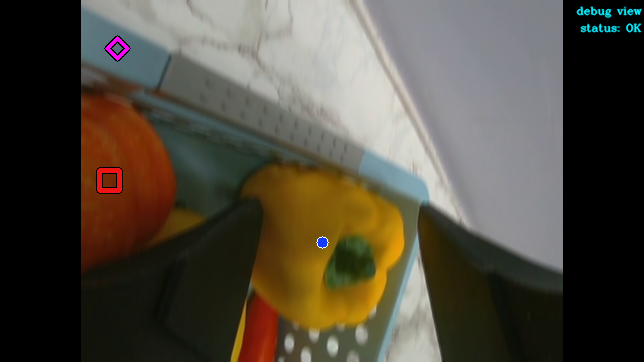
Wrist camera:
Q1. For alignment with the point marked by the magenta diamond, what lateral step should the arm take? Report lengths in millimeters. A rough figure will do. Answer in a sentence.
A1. It comes to 47 millimetres to the left.

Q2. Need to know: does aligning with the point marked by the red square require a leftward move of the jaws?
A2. yes

